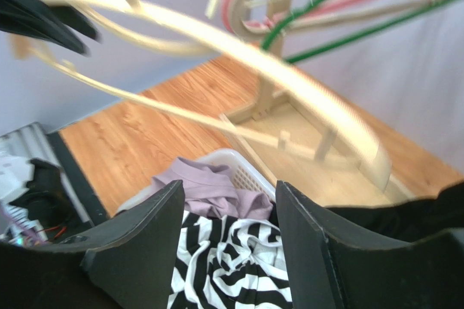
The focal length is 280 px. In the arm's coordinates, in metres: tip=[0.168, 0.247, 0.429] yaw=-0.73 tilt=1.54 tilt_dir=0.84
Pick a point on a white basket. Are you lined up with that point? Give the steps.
White basket: pixel (246, 179)
Where the gripper would land if lowered straight down: (227, 296)
Offset right in the image ≈ 0.036 m
Offset up in the image ≈ 0.220 m
Image right, in the arm's axes = (cos(yaw), sin(yaw)) = (cos(-0.73), sin(-0.73)) = (0.745, -0.667)
Image up, in the arm's axes = (-sin(yaw), cos(yaw)) = (0.667, 0.745)
Move = offset right × image right + offset up × image up = 0.036 × (0.745, -0.667) + 0.220 × (0.667, 0.745) = (0.174, 0.140) m
Goal = tip + move = (0.168, 0.247) + (0.174, 0.140) = (0.342, 0.387) m
Distance to move = √(0.174² + 0.140²) = 0.223 m
Lined up (within 0.02 m)? 0.223 ≥ 0.02, so no
